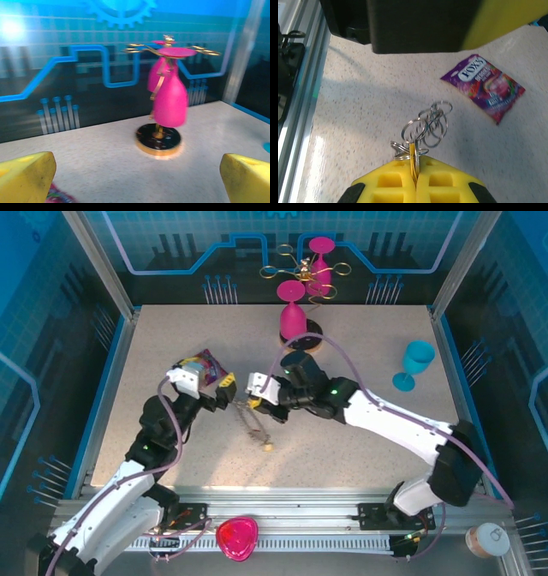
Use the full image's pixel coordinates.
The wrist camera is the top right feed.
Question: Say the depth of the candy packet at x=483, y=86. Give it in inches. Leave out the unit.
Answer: 14.6

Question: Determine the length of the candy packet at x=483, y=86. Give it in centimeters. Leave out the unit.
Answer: 16.3

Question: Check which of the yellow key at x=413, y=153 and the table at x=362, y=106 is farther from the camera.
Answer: table

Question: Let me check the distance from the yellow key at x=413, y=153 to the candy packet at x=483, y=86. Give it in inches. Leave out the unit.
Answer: 13.2

